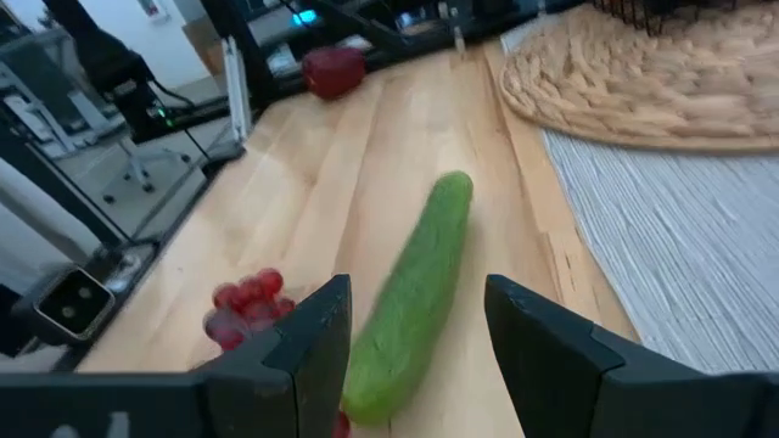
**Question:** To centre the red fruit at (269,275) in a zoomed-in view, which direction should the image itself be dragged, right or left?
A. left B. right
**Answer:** B

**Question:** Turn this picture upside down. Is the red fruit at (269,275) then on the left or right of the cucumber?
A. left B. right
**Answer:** B

